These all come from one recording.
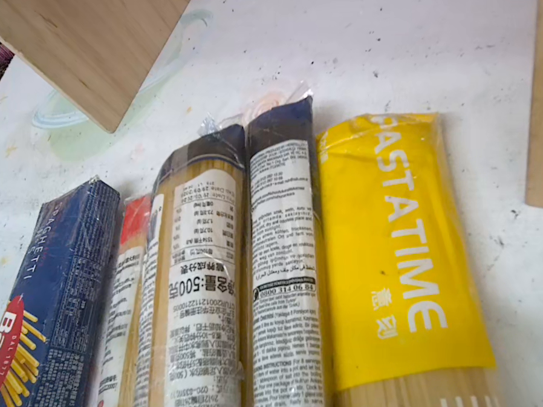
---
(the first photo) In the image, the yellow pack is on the right.
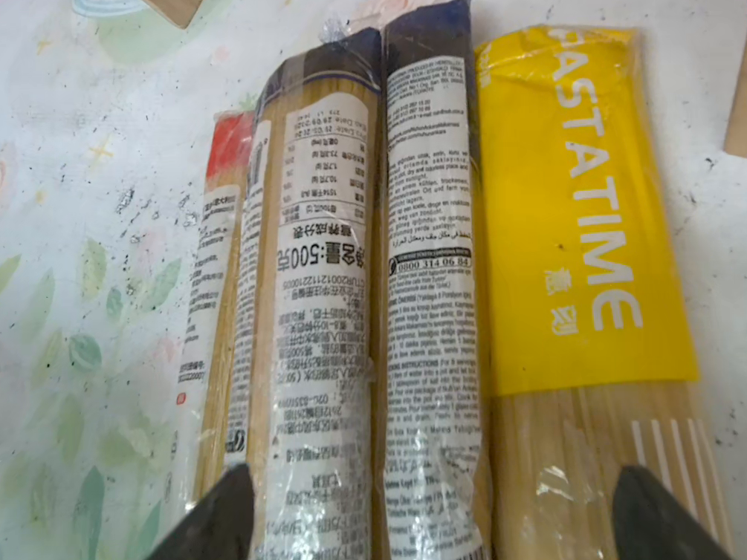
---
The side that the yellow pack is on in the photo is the right.
